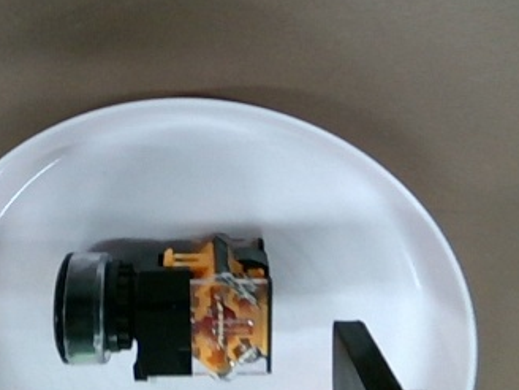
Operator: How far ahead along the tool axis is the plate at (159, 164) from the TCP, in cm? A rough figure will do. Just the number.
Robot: 4
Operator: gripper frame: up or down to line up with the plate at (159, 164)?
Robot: up
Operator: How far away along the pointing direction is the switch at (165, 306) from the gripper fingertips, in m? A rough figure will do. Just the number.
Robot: 0.02
